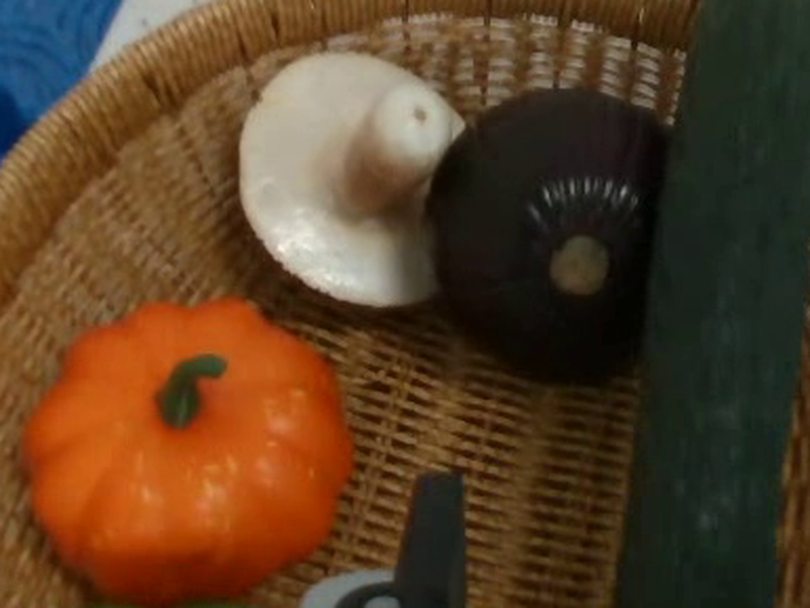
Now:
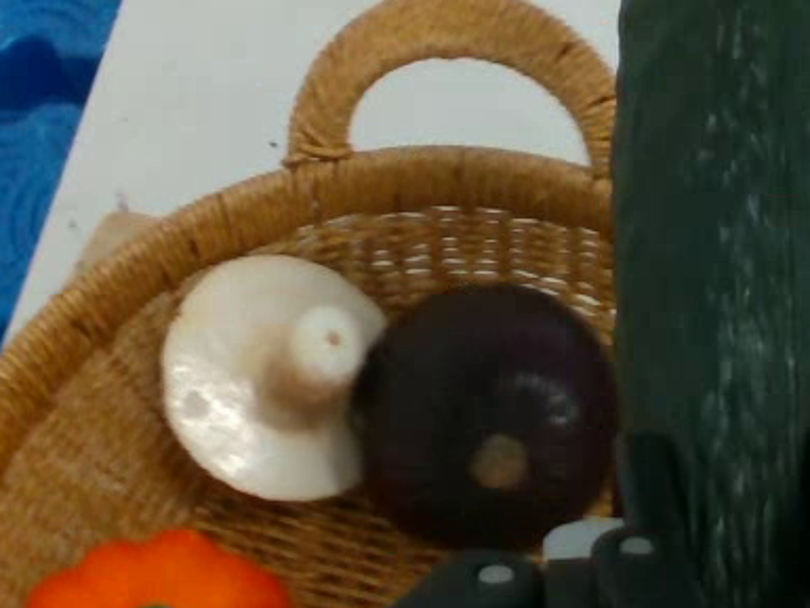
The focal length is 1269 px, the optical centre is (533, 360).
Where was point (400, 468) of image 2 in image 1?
[471, 259]
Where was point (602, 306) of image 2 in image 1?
hidden
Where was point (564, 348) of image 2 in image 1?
[658, 155]
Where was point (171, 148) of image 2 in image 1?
out of view
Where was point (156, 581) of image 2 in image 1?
[206, 344]
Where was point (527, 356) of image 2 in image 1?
[618, 156]
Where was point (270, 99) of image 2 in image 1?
out of view
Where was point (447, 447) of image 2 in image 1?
[524, 239]
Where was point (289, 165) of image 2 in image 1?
out of view
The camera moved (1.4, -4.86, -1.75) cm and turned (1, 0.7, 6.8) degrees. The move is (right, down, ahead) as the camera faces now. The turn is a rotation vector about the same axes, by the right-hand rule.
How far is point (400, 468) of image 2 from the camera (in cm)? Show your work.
In image 1: (471, 259)
Lens distortion: small
With the camera's turn undone = (471, 259) rotated by (-1, -0.7, -6.8) degrees = (445, 290)
Disparity in y = 290 - 468 = -178 px
Pixels from centre = 290 - 360 = -70 px
Depth = (focal length * move down - pixels from centre * move ahead) / disparity = (1269 * (-4.86) - (-70) * (-1.75)) / (-178) = (-6167.34 - 122.5) / (-178) = -6289.84 / (-178) = 35.3 cm
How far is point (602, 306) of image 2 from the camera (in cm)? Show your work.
In image 1: hidden, so can't triangulate
Depth ~ 42.2 cm
